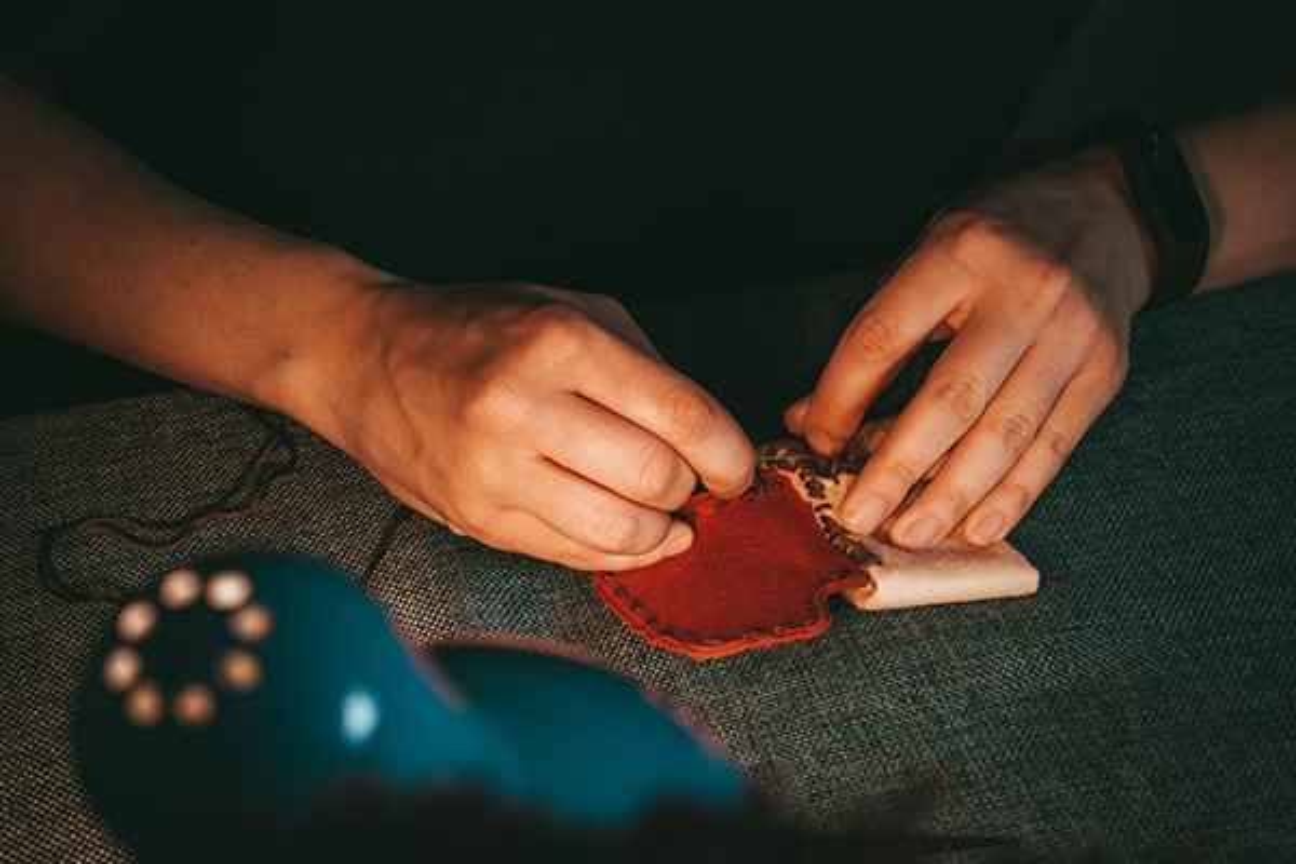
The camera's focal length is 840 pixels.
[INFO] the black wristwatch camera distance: 32.2 cm.
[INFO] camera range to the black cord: 27.9 cm.
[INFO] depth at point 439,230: 38.5 cm.
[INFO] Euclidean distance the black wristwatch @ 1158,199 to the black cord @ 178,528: 37.3 cm.
